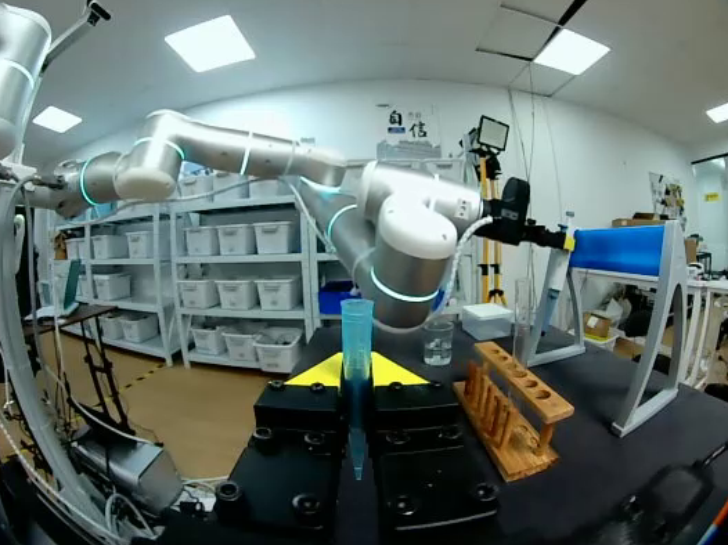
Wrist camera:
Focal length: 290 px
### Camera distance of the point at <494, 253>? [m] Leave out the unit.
2.218

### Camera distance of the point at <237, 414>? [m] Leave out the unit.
1.521

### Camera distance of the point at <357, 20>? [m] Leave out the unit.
1.517

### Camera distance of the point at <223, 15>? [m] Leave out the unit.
1.221

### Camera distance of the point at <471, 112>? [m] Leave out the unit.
2.411

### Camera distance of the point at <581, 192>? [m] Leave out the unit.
2.473

